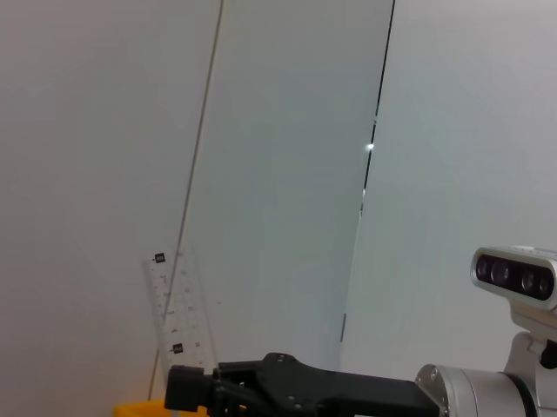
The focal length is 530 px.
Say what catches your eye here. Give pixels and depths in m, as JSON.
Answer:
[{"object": "ruler", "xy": [178, 306], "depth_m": 0.509}]

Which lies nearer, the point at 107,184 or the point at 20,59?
the point at 20,59

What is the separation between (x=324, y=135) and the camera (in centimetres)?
71.8

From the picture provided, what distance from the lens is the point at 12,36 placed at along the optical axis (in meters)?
0.349

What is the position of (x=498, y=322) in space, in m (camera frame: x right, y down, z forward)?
(0.303, 0.151, 0.719)

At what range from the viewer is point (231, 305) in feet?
1.907

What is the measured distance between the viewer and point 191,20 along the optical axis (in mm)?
484

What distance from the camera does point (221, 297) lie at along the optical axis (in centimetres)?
56.6

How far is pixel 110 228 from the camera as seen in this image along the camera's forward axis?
43.0cm

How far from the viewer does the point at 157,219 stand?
1.553 feet

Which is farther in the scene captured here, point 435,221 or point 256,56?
point 435,221

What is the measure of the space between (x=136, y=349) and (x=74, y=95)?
0.223 m

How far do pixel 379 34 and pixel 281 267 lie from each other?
0.417 metres

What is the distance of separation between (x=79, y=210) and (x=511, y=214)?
0.572m

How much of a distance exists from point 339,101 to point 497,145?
22.9 centimetres

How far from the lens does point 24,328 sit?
1.240 ft

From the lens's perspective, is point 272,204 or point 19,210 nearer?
point 19,210

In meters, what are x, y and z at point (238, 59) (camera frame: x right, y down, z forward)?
(-0.034, -0.156, 0.546)
